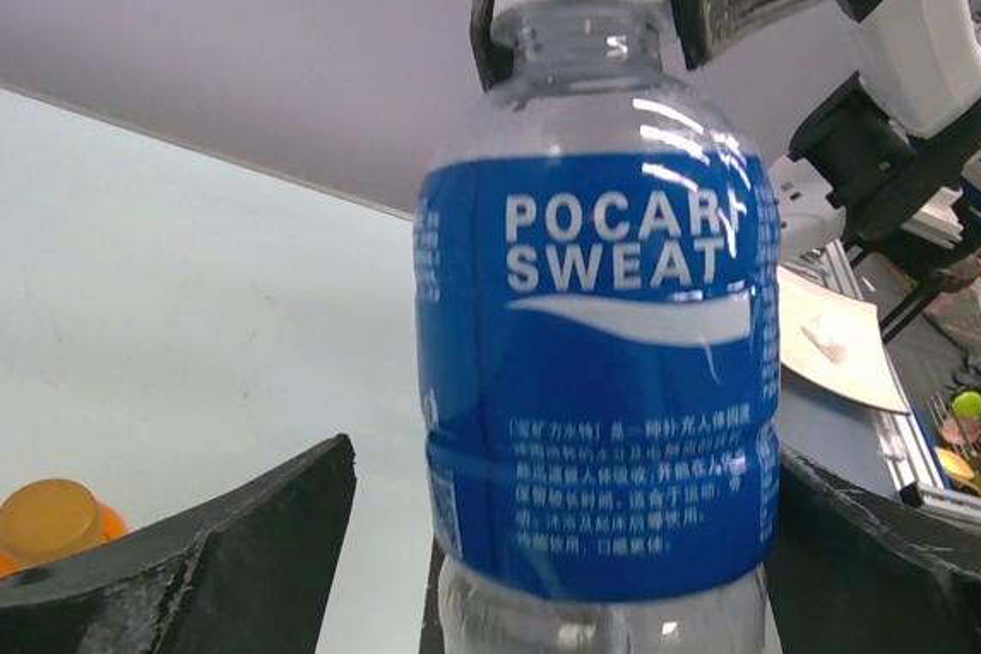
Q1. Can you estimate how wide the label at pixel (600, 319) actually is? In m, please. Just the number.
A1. 0.060

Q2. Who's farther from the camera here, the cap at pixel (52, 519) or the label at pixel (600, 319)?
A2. cap

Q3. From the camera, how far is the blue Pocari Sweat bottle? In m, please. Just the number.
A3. 0.092

